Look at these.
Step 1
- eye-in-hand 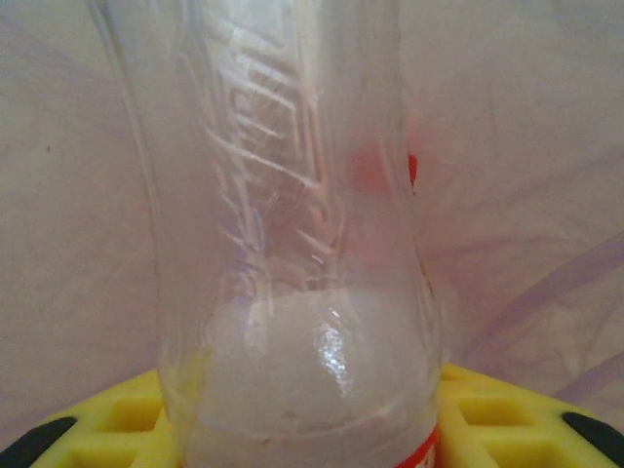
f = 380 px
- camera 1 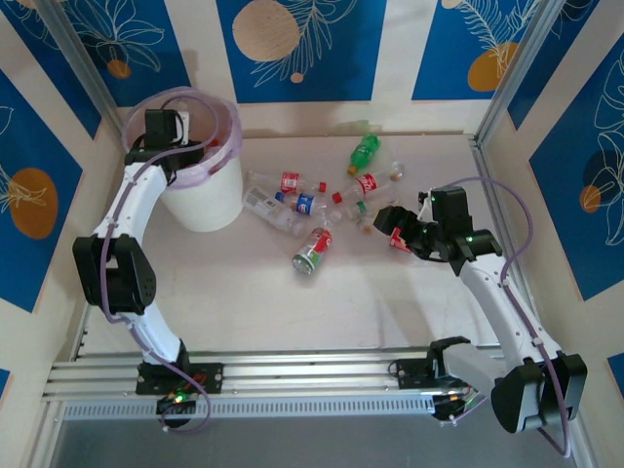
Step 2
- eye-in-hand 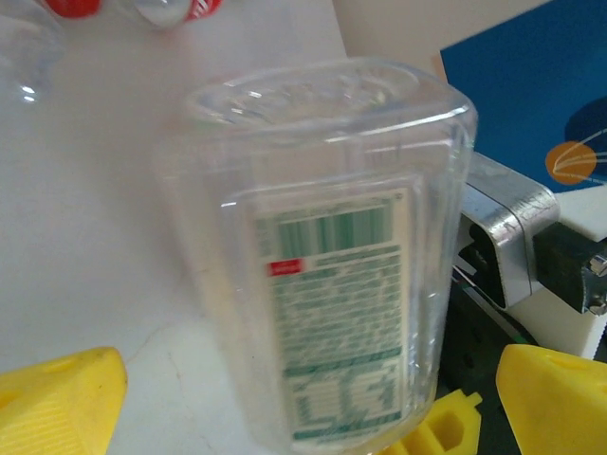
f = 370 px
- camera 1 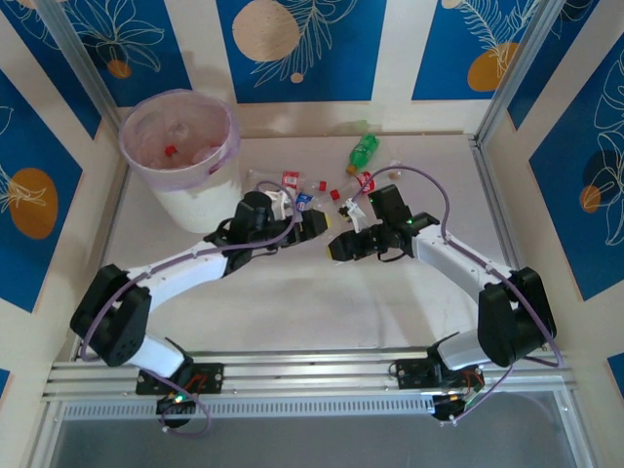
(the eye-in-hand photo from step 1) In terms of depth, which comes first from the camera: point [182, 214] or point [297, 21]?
Point [297, 21]
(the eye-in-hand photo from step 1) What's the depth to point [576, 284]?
About 15.8 centimeters
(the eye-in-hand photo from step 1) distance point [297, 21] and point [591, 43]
About 8.5 centimeters
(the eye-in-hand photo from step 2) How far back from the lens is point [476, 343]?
About 14.4 centimeters
